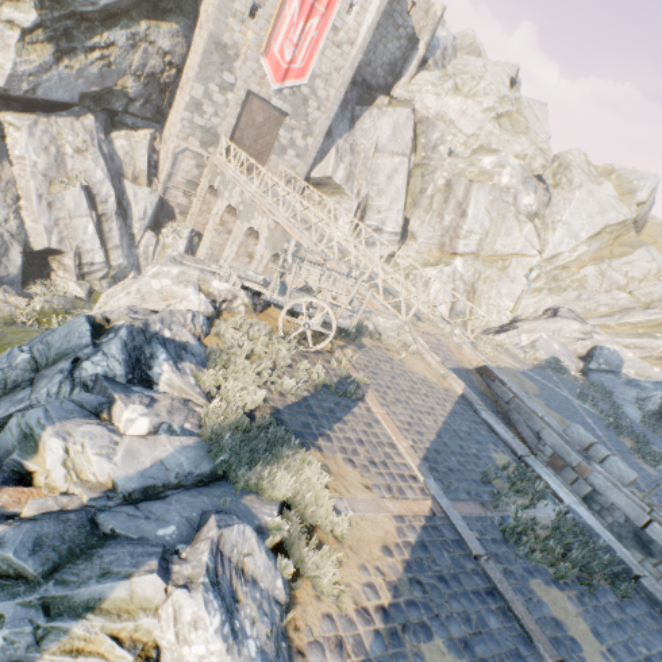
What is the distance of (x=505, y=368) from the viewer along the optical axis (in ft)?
57.6

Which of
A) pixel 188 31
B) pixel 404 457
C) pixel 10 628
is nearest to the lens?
pixel 10 628

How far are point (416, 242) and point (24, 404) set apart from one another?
1237 inches

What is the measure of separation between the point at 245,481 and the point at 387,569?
211 centimetres

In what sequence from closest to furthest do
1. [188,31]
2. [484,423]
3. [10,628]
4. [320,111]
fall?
[10,628], [484,423], [188,31], [320,111]

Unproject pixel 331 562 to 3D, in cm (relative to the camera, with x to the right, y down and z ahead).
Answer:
(0, 255, 454)

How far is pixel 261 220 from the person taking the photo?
857 inches

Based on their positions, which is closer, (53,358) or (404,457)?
(53,358)

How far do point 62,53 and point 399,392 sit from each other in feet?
72.7

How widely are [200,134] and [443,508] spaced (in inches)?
989

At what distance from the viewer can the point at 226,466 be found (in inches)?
184

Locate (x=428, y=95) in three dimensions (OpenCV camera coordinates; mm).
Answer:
(6978, -16980, 33838)

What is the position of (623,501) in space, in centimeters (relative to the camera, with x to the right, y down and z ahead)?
(770, 458, 1165)

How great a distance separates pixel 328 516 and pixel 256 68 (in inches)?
1043

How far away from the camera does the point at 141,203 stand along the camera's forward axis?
24402mm

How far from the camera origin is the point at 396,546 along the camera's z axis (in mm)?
5548

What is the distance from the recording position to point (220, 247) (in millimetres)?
26080

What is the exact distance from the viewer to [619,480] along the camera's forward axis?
1188cm

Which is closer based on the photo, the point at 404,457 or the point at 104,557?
the point at 104,557

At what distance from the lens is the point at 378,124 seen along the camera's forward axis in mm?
32603

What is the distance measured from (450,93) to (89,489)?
1456 inches

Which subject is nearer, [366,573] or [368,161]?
[366,573]

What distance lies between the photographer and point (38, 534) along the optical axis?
2.97m
